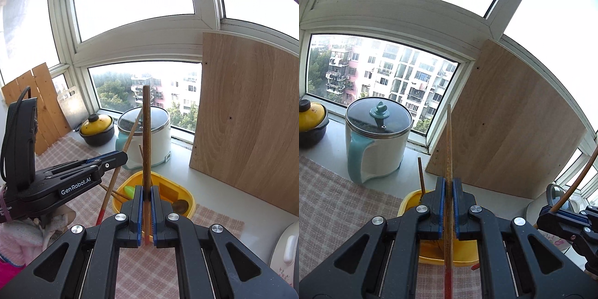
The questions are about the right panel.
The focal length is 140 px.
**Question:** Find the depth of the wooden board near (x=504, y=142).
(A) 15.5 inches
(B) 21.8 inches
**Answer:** (A)

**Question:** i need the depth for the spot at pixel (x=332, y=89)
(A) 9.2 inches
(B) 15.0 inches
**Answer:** (B)

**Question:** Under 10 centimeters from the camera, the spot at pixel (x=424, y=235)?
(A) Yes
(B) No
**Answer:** (A)

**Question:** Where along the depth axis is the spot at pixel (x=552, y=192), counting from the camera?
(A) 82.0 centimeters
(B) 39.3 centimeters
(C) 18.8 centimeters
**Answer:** (B)

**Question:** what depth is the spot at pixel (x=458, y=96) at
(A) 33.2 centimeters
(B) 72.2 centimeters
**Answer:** (A)

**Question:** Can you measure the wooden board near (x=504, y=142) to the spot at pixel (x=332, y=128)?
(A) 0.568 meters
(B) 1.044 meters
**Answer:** (A)

